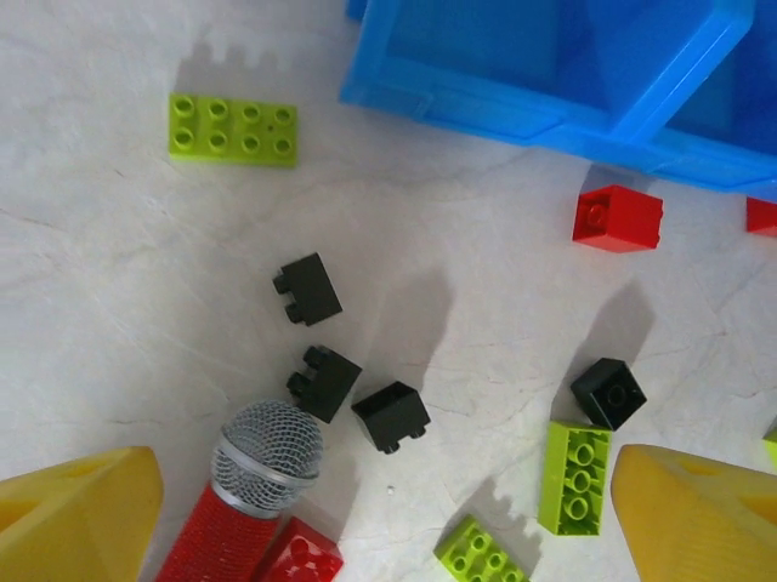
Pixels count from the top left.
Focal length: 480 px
Query: The gripper tips — how far from the red lego @ <619, 218>? Roughly is fine.
Result: Around 25 centimeters, I'd say.
Query: Question for the scene: gripper goes 21 centimeters ahead in its facing direction — is the green lego @ <470, 554> still beyond it?
Result: No
Query: what in-plane offset gets the end effector aligned with the green lego @ <470, 554> in the wrist cam view
Roughly is fine.
Result: Just 5 centimeters to the right and 18 centimeters down.
Query: To line the hand up with the lime green brick @ <211, 127>, how far left or right, and how far up or down? Roughly is fine.
Result: 9 centimeters to the left and 4 centimeters up, roughly.
Query: depth of the lime green brick @ <211, 127>
Roughly is fine.
Result: Looks like 24 centimeters.
